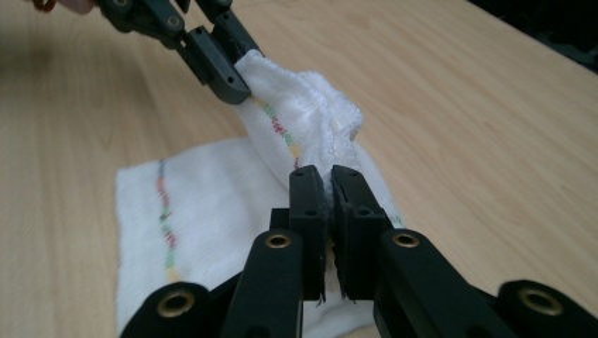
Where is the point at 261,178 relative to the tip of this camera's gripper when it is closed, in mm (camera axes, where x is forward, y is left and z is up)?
(104, 35, 0)

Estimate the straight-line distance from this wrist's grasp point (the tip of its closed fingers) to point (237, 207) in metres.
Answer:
0.103

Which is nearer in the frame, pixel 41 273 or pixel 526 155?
pixel 41 273

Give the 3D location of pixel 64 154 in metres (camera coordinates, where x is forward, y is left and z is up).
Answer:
(0.216, 0.167, 0.010)

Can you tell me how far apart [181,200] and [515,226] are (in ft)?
0.748

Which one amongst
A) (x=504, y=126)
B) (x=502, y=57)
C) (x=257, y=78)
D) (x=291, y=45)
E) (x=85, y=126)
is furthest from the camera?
(x=502, y=57)

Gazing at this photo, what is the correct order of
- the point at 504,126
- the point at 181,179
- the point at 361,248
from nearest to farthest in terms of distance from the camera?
the point at 361,248, the point at 181,179, the point at 504,126

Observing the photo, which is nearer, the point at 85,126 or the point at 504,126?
the point at 85,126

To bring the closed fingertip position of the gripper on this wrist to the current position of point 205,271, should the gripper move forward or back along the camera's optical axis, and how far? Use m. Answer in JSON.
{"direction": "forward", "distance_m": 0.063}

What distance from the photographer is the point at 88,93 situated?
0.256 m

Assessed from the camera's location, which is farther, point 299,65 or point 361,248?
point 299,65

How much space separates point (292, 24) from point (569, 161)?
298 millimetres

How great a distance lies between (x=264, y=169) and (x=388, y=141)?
10.4 centimetres

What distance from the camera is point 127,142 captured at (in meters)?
0.227

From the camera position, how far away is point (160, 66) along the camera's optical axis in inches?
11.25

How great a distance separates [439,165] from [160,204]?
205 millimetres

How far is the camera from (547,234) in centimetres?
20.8

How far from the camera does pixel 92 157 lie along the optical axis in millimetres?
217

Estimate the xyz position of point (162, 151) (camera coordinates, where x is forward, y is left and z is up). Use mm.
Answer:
(225, 100, 13)

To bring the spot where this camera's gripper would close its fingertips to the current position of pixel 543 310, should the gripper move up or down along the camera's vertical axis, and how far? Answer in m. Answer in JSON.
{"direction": "down", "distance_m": 0.018}

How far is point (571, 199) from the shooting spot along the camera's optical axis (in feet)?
0.748

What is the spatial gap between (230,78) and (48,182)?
149mm

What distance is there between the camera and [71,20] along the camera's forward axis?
12.67 inches

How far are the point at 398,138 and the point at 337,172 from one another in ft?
0.547

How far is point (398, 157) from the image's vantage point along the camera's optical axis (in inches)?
9.44

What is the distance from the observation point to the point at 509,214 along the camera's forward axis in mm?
215

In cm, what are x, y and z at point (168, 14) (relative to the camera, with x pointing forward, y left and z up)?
(15.0, 6.4, 7.6)
